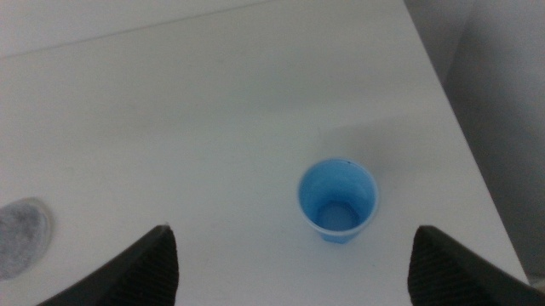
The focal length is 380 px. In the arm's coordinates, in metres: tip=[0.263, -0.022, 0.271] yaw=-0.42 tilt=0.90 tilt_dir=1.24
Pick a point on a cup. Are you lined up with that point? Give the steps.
Cup: pixel (337, 201)
Going straight down, the gripper lands: below the picture
Error right in the picture ≈ 0.033 m
Error up in the picture ≈ 0.132 m
Picture right, in the arm's axes = (cos(yaw), sin(yaw)) = (cos(-0.42), sin(-0.42)) = (0.913, -0.408)
Picture up, in the arm's axes = (-sin(yaw), cos(yaw)) = (0.408, 0.913)
Move = error right · picture right + error up · picture up = 0.033 · (0.913, -0.408) + 0.132 · (0.408, 0.913) = (0.084, 0.107) m
Goal = tip + move = (0.263, -0.022) + (0.084, 0.107) = (0.347, 0.085) m
Distance to move = √(0.084² + 0.107²) = 0.136 m
Lined up (within 0.02 m)? 0.136 ≥ 0.02, so no
